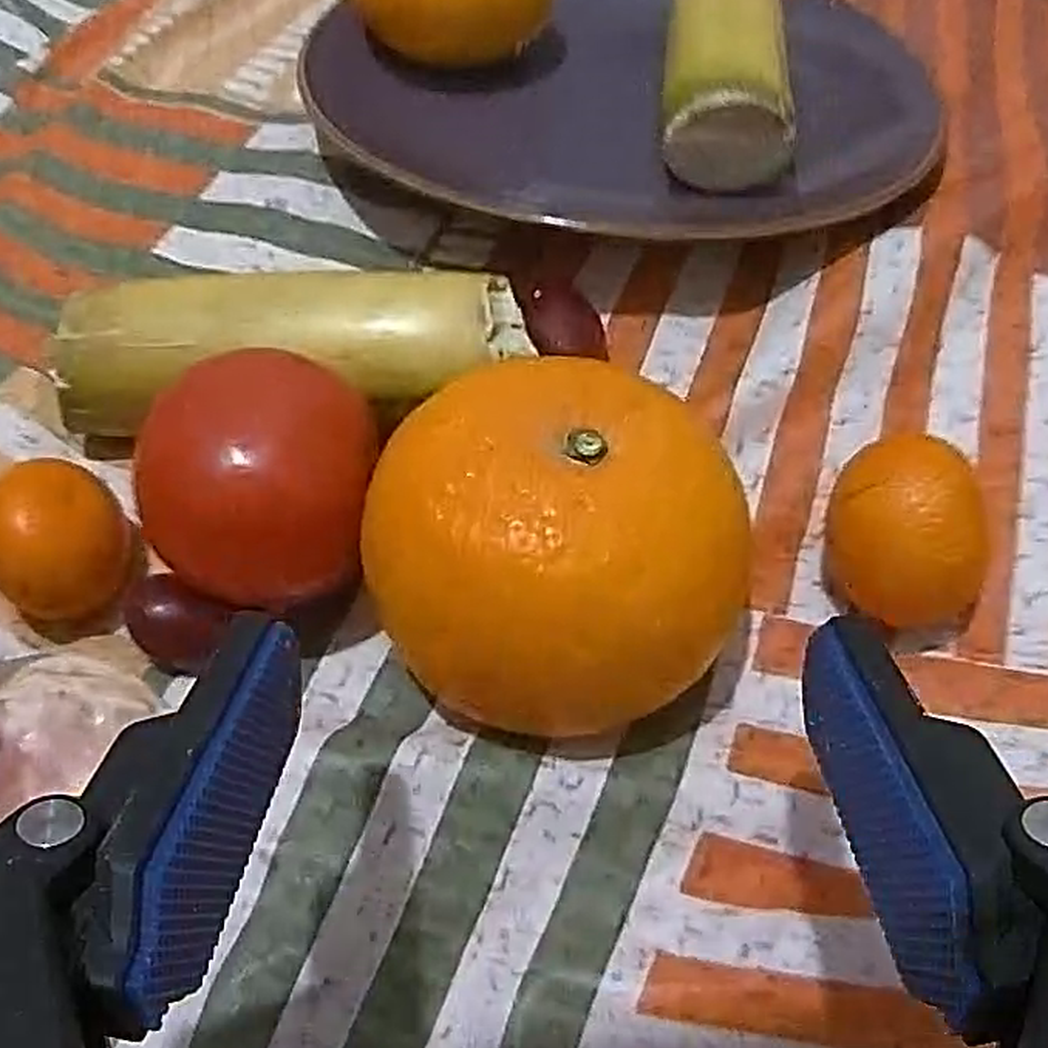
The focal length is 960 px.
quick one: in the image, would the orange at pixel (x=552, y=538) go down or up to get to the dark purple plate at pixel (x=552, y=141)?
up
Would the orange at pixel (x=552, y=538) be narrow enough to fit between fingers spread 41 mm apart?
nope
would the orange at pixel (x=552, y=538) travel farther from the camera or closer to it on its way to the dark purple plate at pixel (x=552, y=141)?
farther
